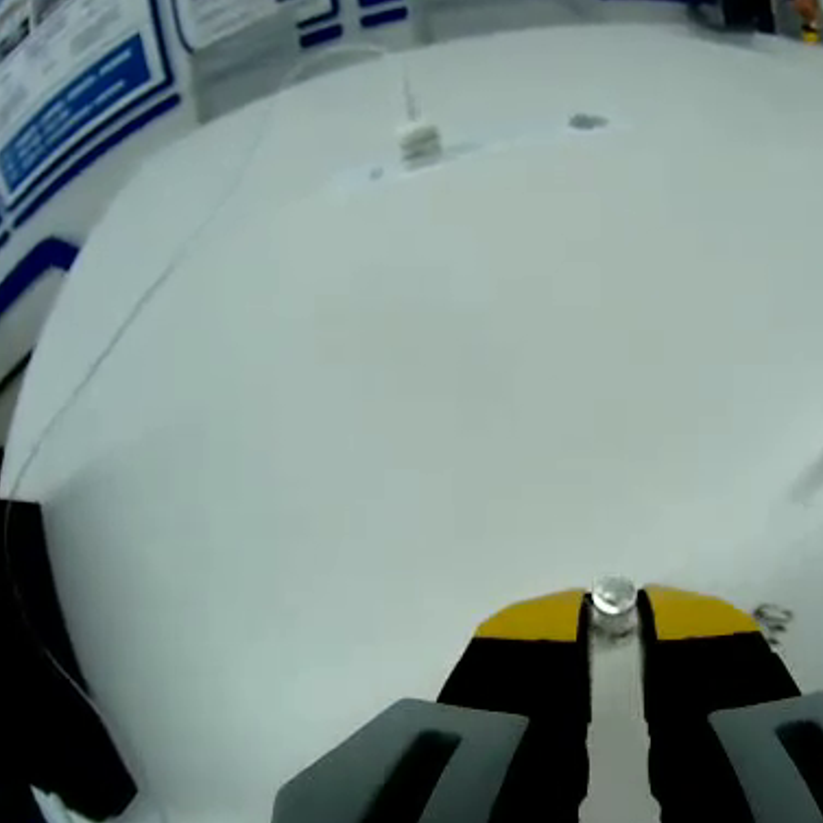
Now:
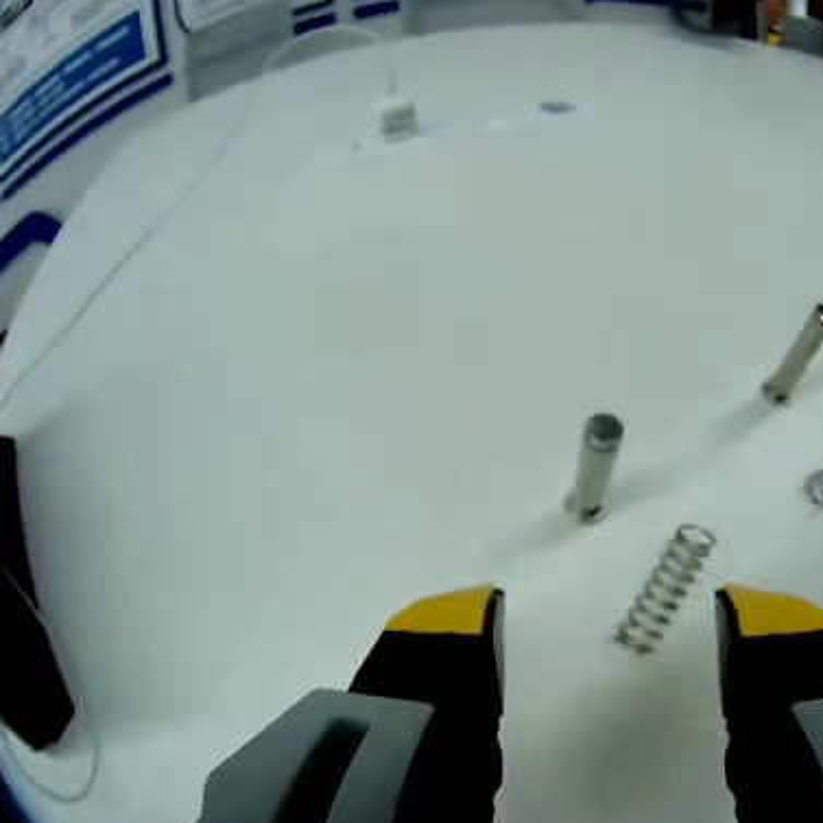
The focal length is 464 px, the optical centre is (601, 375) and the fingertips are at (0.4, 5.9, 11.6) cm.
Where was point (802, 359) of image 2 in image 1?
out of view
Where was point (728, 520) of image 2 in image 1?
[800, 592]
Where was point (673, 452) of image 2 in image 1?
[744, 520]
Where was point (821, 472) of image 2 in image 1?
out of view
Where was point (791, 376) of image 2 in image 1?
out of view
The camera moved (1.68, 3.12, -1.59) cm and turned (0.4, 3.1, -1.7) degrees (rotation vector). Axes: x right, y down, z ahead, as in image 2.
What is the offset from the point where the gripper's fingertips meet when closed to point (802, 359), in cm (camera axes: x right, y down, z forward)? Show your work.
Same point in image 1: out of view, so can't triangulate
Estimated depth ~ 19.7 cm
Right of the camera ~ 9.1 cm
Down from the camera ~ -0.7 cm
From the fingertips = (right, down, depth) - fingertips = (9.1, -0.7, 19.7) - (0.4, 5.9, 11.6) = (8.7, -6.6, 8.1) cm
Between the fingers? no
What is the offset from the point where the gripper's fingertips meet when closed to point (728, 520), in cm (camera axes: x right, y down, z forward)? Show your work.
Same point in image 1: (800, 592)
Lens distortion: too large to triangulate
Estimated depth ~ 18.1 cm
Right of the camera ~ 5.3 cm
Down from the camera ~ 6.0 cm
From the fingertips = (right, down, depth) - fingertips = (5.3, 6.0, 18.1) - (0.4, 5.9, 11.6) = (4.9, 0.1, 6.5) cm
Between the fingers? no
